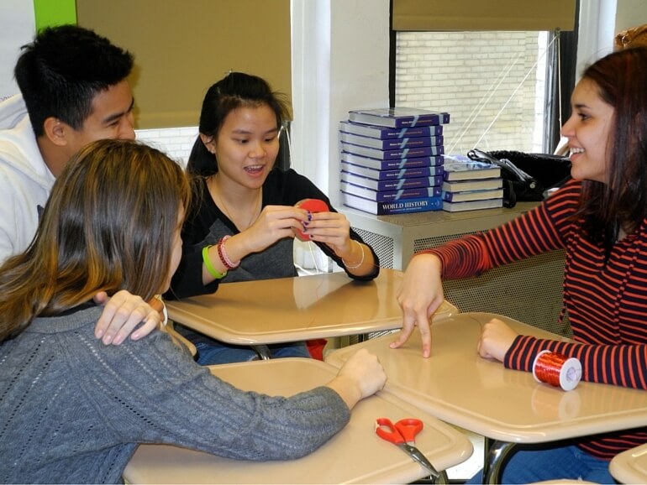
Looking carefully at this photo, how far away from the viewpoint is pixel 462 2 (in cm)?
358

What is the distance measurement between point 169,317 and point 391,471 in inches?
38.6

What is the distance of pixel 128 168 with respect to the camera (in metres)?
1.31

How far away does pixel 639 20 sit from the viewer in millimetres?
4051

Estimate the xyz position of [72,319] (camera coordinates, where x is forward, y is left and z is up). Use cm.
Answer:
(118, 37, -11)

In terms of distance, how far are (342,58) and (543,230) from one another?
1561mm

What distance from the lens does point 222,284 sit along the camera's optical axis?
228 centimetres

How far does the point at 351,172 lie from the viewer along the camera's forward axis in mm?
3293

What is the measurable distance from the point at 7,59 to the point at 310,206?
1131 mm

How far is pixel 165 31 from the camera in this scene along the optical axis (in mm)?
2975

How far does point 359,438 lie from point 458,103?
2731 mm

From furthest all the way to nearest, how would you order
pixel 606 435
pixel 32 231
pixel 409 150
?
pixel 409 150
pixel 32 231
pixel 606 435

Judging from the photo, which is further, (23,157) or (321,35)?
(321,35)

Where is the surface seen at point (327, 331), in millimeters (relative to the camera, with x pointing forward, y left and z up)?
(1870, -9, -208)

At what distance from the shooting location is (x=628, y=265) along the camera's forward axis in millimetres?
1700

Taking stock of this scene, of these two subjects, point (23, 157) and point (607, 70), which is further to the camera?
point (23, 157)

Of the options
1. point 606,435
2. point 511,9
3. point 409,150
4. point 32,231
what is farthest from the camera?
point 511,9

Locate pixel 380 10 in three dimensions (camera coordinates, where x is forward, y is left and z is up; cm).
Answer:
(331, -23, 96)

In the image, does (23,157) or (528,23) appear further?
(528,23)

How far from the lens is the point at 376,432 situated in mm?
1344

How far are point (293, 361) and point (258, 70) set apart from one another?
1.78 metres

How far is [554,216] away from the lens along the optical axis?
1.94 m

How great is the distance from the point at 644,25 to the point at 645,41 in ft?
0.97
